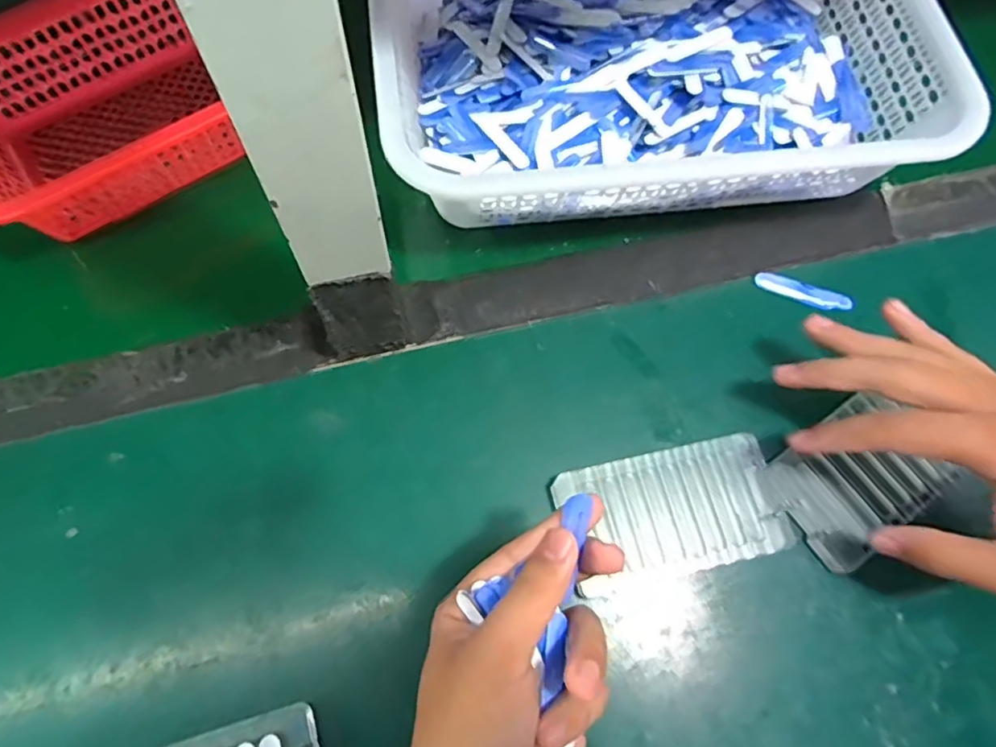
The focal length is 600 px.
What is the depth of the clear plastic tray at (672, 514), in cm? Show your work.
Opposite edges: (580, 585), (796, 530)
True size ≈ 12.7 cm
Apparent size = √((796 − 580)² + (585 − 530)²) = 223 px
Distance from the camera = focal length × true size ÷ apparent size = 600 × 12.7 ÷ 223 = 34.2 cm
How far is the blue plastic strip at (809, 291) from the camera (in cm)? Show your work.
Opposite edges: (753, 278), (853, 309)
True size ≈ 6.9 cm
Apparent size = √((853 − 753)² + (309 − 278)²) = 105 px
Distance from the camera = focal length × true size ÷ apparent size = 600 × 6.9 ÷ 105 = 39.4 cm
